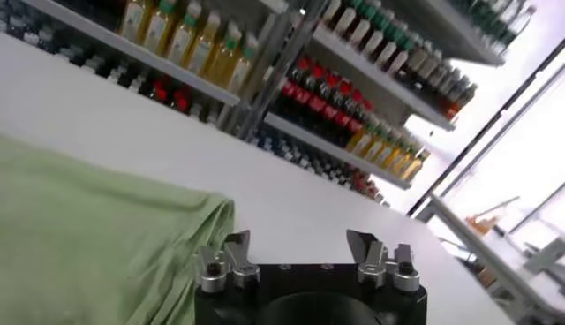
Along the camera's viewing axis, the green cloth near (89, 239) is 0.245 m out.
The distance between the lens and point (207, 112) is 1.225 m.
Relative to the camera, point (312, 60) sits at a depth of 1.317 m.
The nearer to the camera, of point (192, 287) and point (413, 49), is point (192, 287).
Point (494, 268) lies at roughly 1.034 m from the camera.
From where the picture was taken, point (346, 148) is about 1.328 m away.
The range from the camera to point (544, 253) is 1.128 m.
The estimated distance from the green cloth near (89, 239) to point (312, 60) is 1.239 m.
